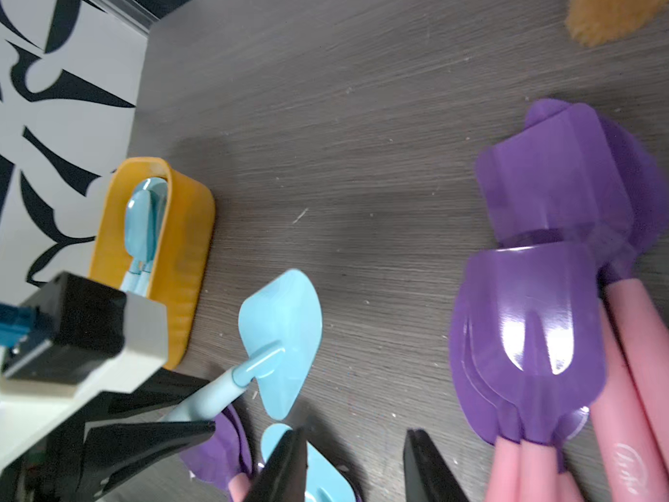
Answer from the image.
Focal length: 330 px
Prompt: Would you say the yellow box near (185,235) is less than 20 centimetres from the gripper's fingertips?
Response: no

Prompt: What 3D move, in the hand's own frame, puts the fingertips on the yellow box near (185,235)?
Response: left: 19.9 centimetres, then down: 5.3 centimetres, then forward: 27.4 centimetres

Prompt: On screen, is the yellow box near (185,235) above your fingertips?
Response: yes

